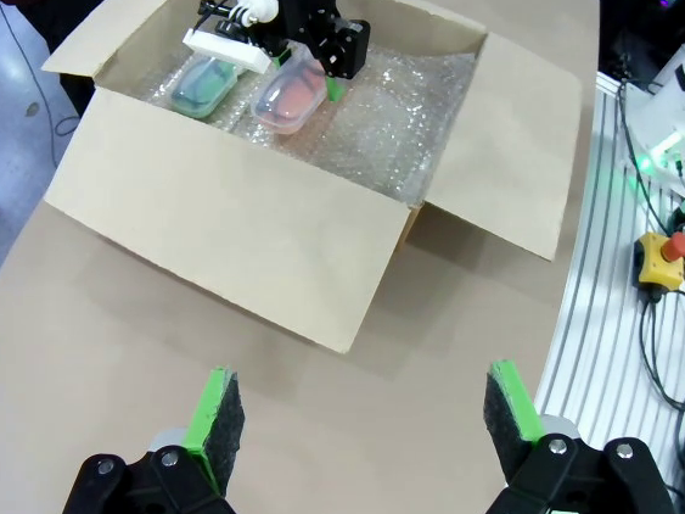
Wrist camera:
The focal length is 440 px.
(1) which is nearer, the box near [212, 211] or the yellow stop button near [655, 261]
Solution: The box.
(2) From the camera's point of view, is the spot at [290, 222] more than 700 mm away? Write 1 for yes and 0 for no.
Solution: 0
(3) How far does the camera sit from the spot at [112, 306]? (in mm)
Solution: 403 mm.
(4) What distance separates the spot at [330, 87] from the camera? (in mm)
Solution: 458 mm.
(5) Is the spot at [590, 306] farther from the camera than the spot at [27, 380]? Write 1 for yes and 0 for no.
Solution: 1
